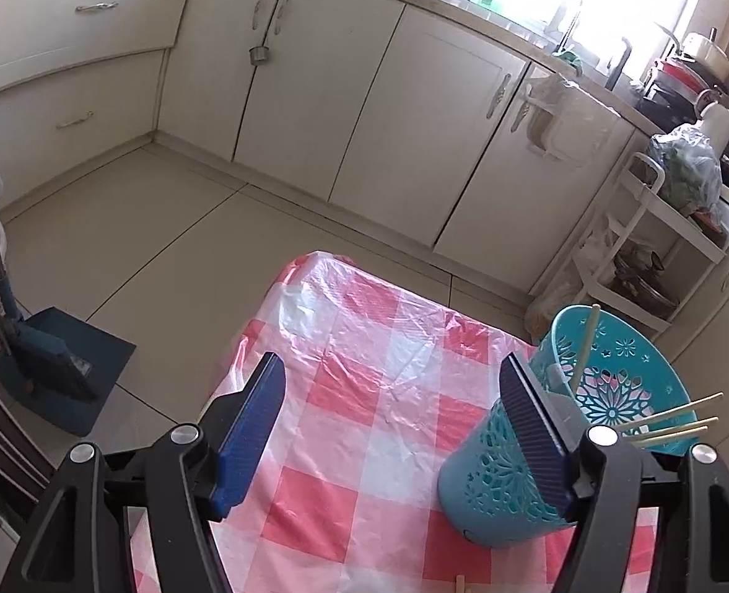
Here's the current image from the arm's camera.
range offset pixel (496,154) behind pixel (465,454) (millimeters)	725
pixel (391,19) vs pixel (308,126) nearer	pixel (391,19)
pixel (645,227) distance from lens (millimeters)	923
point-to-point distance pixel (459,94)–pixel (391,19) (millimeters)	278
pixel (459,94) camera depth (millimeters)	890
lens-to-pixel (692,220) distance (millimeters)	676
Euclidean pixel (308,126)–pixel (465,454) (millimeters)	1042
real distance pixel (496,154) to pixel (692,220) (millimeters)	576
